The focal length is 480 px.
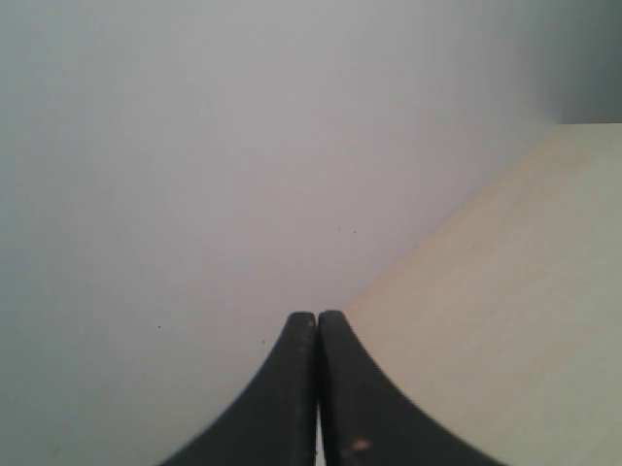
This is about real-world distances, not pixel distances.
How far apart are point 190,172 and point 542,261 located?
42.4 centimetres

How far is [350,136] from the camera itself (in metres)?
0.653

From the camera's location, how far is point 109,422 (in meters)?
0.672

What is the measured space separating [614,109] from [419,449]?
2.727ft

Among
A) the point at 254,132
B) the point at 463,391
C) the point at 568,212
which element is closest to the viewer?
the point at 463,391

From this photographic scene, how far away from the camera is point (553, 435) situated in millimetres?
338

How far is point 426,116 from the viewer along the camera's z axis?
671 mm

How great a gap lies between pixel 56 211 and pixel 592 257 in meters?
0.593

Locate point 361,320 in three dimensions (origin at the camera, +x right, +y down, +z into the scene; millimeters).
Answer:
(69, 143, 649)

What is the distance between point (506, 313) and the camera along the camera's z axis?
1.544 feet

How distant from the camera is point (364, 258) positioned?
27.63 inches

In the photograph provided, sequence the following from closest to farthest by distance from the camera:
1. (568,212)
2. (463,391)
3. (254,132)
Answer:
(463,391)
(568,212)
(254,132)

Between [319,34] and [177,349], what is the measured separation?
464mm

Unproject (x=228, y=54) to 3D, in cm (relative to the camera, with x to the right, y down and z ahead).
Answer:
(-9.9, -19.8, 59.1)

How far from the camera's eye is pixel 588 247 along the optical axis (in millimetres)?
468

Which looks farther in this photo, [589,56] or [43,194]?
[589,56]

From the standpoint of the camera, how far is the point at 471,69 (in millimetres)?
669

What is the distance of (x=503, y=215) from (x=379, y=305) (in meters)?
0.200

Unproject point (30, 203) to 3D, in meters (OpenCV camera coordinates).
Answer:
(-0.336, -0.015, 0.583)

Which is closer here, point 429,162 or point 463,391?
point 463,391

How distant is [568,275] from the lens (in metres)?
0.456

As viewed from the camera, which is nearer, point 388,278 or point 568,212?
point 568,212
